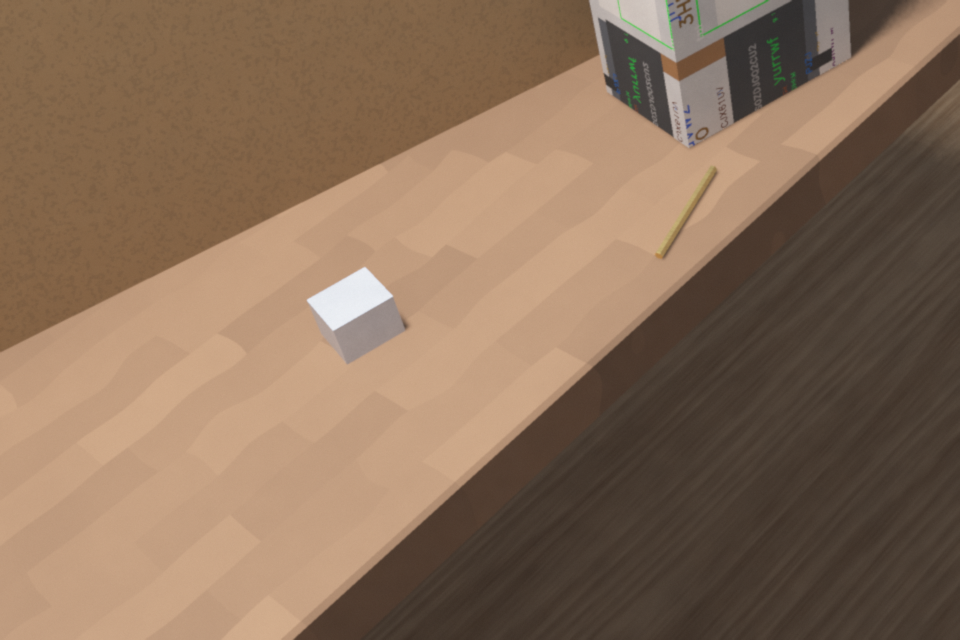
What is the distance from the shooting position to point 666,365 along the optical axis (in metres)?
1.38

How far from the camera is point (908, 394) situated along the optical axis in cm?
127.9

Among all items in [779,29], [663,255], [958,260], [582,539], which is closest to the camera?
[663,255]

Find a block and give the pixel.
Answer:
(356, 315)

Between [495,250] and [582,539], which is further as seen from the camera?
[582,539]

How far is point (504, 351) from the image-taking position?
0.53 metres

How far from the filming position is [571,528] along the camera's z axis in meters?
1.25

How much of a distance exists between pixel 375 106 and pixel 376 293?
123mm

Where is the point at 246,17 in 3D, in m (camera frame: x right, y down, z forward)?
(-0.101, -0.130, 0.571)

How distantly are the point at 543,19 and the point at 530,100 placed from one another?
40mm

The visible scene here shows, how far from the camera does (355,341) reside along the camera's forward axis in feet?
1.77

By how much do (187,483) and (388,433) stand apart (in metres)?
0.08

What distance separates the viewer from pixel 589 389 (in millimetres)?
516

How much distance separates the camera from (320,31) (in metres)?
0.59

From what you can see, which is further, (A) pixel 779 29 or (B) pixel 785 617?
(B) pixel 785 617

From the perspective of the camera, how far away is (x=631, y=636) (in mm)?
1153

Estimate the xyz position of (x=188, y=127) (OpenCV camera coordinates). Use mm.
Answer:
(-129, -85, 586)

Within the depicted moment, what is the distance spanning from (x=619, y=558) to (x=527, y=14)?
0.69 meters
